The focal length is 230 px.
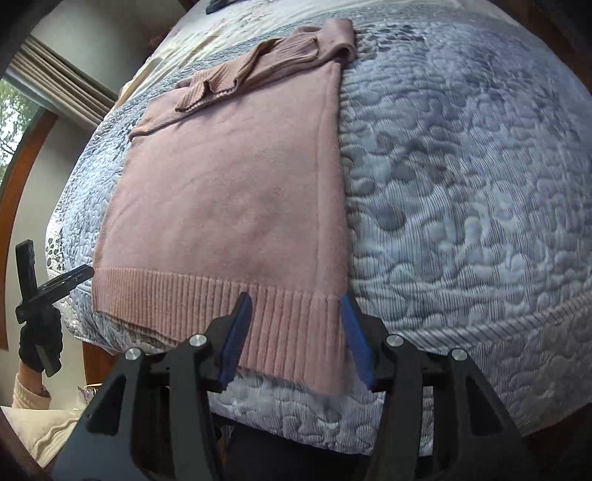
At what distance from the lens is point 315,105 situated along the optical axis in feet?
0.69

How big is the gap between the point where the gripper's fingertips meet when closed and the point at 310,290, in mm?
42

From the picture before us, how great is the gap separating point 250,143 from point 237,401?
270 mm

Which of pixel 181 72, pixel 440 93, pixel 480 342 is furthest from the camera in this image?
pixel 181 72

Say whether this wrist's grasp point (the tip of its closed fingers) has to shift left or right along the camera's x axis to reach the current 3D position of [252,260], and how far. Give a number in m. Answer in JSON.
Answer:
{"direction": "left", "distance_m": 0.040}

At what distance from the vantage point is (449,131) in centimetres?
15.7

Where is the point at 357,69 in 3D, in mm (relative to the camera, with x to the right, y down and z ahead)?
(74, -213, 212)

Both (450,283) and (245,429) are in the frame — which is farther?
(245,429)

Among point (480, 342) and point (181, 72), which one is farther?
point (181, 72)

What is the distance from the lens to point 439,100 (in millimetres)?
163

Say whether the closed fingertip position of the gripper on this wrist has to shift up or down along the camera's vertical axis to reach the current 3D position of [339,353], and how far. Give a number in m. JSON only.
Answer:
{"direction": "down", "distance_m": 0.042}

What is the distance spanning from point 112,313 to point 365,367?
1.166 feet

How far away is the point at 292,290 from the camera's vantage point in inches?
6.93

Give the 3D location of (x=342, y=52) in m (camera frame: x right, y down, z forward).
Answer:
(0.063, -0.263, 0.227)

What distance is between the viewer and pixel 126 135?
1.455 feet

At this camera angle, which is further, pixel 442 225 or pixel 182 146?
pixel 182 146

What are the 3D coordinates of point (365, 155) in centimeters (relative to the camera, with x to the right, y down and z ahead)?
(5.9, -7.5, 17.9)

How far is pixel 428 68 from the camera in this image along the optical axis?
6.83 inches

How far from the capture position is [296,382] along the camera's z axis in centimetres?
16.0

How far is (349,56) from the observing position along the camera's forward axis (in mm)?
225

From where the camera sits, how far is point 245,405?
16.8cm

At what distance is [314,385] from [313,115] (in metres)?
0.24

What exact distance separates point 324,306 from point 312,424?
11.0cm

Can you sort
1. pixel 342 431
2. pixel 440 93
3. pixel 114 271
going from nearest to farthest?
1. pixel 342 431
2. pixel 440 93
3. pixel 114 271

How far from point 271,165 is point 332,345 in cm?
16.9

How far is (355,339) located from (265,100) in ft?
0.98

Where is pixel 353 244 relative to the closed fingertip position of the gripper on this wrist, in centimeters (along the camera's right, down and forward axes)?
(4.2, -3.5, 4.0)
